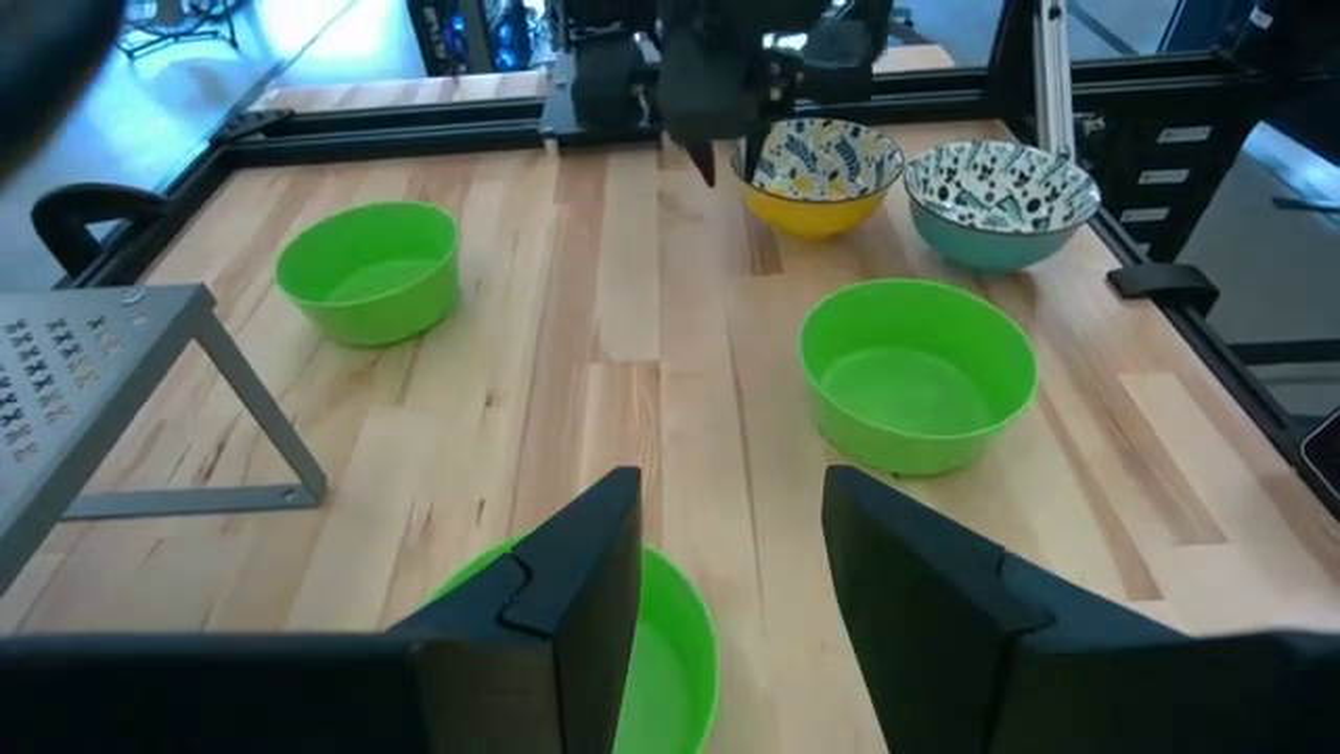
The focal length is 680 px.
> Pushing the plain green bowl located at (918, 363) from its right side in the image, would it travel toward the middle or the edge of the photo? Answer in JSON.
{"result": "the middle"}
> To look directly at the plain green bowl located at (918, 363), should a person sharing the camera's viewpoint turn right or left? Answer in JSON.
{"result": "right"}
